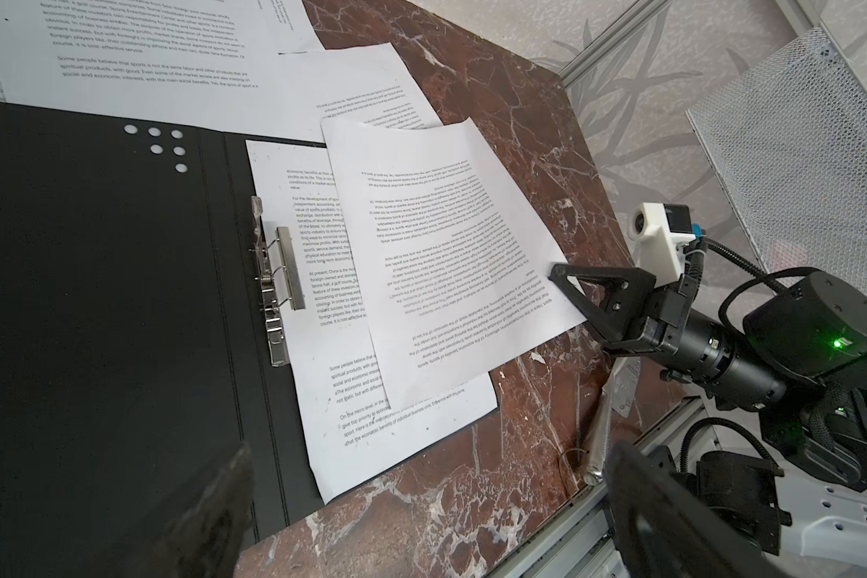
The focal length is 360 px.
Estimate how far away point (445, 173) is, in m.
0.484
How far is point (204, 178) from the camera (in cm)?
29.9
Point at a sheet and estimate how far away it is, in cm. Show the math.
Position in the image: (454, 248)
Edge pixels: (414, 130), (489, 369)
Size in pixels = √((489 − 414)² + (369 − 130)²) = 250 px
True size ≈ 29.9 cm
Depth = focal length × true size ÷ size in pixels = 360 × 29.9 ÷ 250 = 43.1 cm
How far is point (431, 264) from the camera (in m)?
0.413
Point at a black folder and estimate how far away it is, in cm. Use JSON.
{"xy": [96, 368], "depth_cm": 22.3}
